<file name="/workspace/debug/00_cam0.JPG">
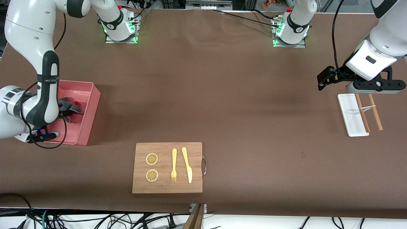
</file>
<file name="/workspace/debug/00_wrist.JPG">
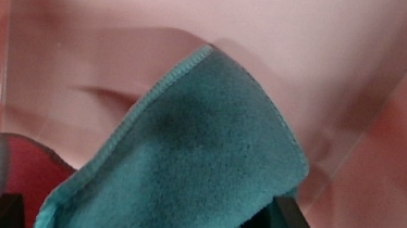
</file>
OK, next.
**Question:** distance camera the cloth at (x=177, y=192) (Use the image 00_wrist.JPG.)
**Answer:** 15.5 cm

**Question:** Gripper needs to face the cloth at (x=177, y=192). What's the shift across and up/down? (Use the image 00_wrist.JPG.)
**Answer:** right 1.0 cm, then up 0.9 cm

